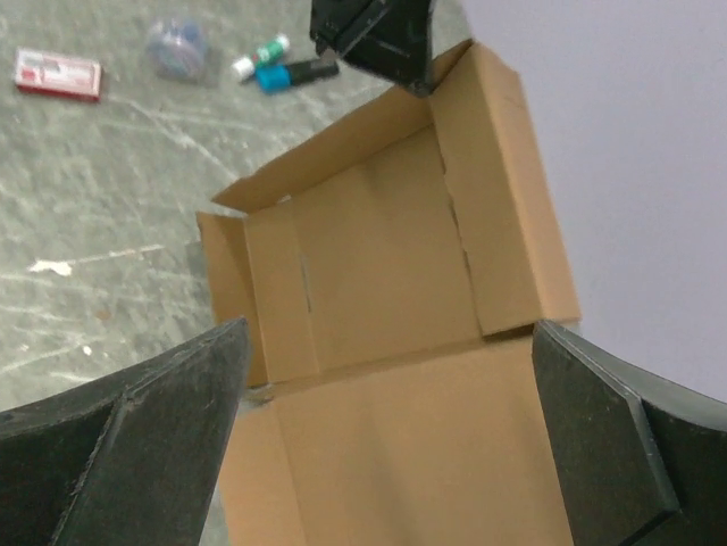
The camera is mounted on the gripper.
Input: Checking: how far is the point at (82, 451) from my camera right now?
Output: Maybe 7.8 centimeters.
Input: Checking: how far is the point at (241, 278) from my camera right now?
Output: Maybe 52.4 centimeters.
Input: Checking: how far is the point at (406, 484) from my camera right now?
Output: Maybe 34.6 centimeters.
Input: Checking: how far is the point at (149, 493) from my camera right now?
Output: Maybe 9.7 centimeters.
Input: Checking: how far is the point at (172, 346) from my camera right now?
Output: Maybe 49.2 centimeters.
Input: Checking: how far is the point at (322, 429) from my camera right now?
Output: Maybe 41.0 centimeters.
